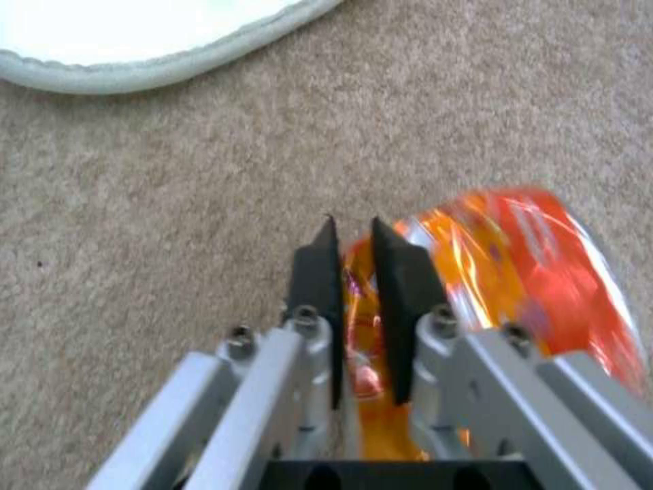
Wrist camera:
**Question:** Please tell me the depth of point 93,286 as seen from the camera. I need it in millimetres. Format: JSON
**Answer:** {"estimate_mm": 140}

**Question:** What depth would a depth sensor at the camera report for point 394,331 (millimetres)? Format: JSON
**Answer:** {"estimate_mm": 99}

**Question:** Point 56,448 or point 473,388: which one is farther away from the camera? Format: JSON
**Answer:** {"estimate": "point 56,448"}

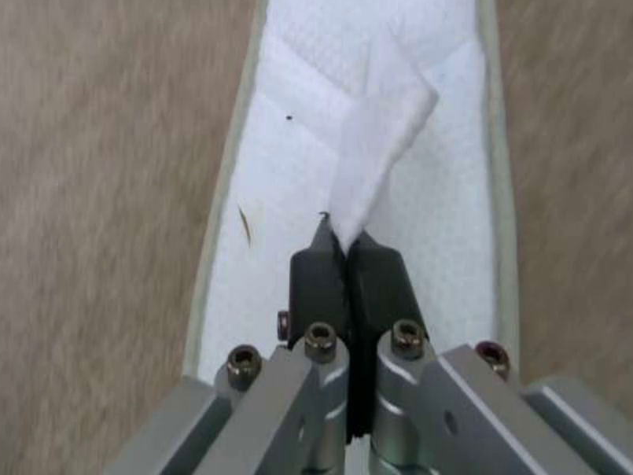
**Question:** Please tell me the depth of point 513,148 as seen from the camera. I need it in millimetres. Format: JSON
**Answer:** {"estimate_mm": 227}

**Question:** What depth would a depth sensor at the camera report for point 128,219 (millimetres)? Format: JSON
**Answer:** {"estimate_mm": 289}

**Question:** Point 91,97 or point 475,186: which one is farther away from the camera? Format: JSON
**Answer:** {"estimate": "point 91,97"}

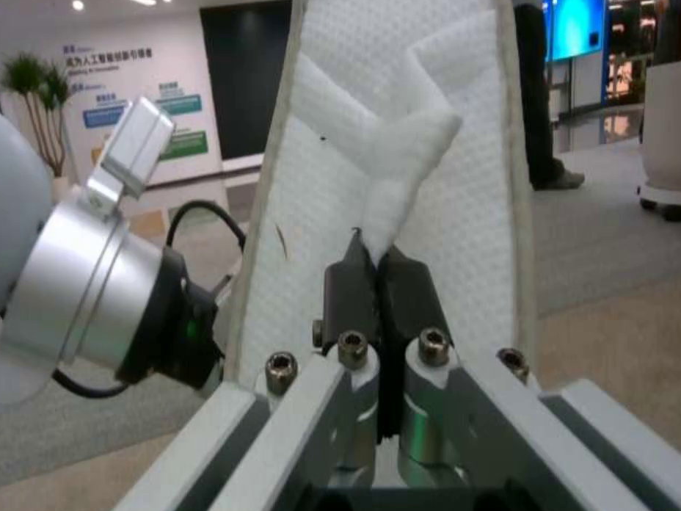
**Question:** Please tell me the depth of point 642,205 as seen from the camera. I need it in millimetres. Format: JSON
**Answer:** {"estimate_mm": 1813}

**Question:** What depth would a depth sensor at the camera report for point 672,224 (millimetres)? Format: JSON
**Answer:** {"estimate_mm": 1593}

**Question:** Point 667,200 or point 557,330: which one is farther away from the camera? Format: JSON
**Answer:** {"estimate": "point 667,200"}

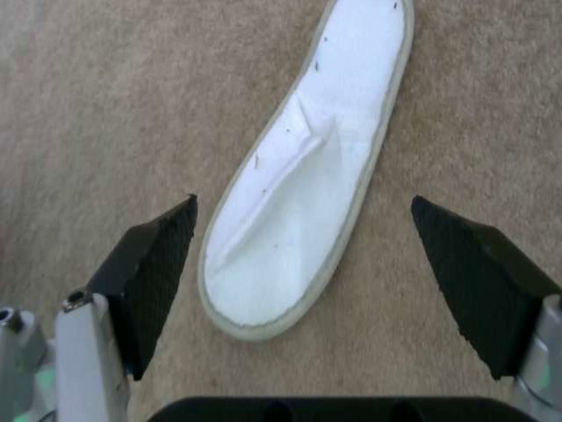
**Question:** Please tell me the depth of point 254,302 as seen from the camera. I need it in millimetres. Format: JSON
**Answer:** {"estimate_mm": 218}

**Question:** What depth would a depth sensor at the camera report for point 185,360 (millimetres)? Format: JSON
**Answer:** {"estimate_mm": 245}

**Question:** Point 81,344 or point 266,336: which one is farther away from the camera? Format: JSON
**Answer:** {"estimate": "point 266,336"}

